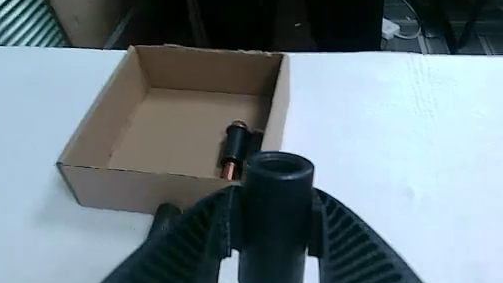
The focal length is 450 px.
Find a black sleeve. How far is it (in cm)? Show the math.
Pixel: (274, 243)
Opposite edges: (243, 223), (311, 227)
Span in the image = √((311 - 243)² + (227 - 223)²) = 68 px
Actual span ≈ 2.1 cm
Distance from the camera = focal length · actual span / span in the image = 450 · 2.1 / 68 = 13.9 cm
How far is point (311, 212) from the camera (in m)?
0.136
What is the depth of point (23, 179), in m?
0.376
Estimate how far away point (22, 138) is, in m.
0.412
